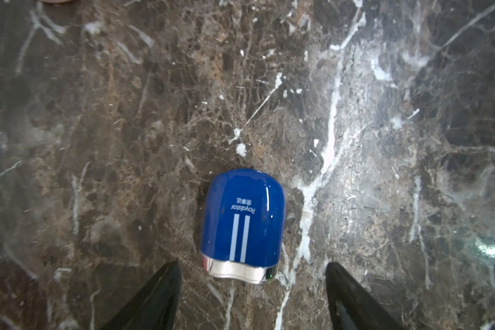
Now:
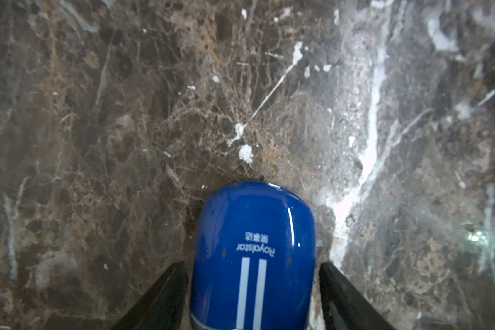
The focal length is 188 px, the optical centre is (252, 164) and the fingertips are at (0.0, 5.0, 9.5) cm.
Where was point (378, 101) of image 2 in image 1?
[335, 115]
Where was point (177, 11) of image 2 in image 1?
[196, 50]
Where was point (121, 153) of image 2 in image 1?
[154, 147]
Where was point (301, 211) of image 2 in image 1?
[276, 188]
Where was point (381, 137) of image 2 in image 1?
[337, 140]
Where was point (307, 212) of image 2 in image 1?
[280, 189]
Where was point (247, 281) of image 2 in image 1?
[237, 229]
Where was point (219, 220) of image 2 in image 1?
[220, 190]
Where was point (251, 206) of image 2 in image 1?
[242, 182]
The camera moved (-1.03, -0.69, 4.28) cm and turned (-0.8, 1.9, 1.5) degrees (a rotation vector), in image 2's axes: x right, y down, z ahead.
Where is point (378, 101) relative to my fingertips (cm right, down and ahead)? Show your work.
Same point in image 1: (335, 115)
Lens distortion: small
With the camera's turn undone = (335, 115) rotated by (0.8, -1.9, -1.5) degrees = (327, 111)
Disparity in x = 327 - 378 = -51 px
Pixels from centre = 327 - 252 = 75 px
Depth = (focal length * move right - pixels from centre * move ahead) / disparity = (188 * (-1.03) - 75 * 4.28) / (-51) = (-193.64 - 321) / (-51) = -514.64 / (-51) = 10.1 cm
Right of the camera: about 6.8 cm
Down from the camera: about -3.2 cm
Offset = (right, down, depth) - fingertips = (6.8, -3.2, 10.1) - (0.0, 5.0, 9.5) = (6.8, -8.2, 0.6) cm
Between the fingers? no
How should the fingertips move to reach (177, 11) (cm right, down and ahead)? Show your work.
Same point in image 1: (196, 50)
Lens distortion: small
With the camera's turn undone = (196, 50) rotated by (0.8, -1.9, -1.5) degrees = (186, 47)
Disparity in y = 47 - 11 = 36 px
Pixels from centre = 47 - 164 = -117 px
Depth = (focal length * move down - pixels from centre * move ahead) / disparity = (188 * (-0.69) - (-117) * 4.28) / 36 = (-129.72 - (-500.76)) / 36 = 371.04 / 36 = 10.3 cm
Right of the camera: about -4.1 cm
Down from the camera: about -7.8 cm
Offset = (right, down, depth) - fingertips = (-4.1, -7.8, 10.3) - (0.0, 5.0, 9.5) = (-4.1, -12.8, 0.8) cm
Between the fingers? no
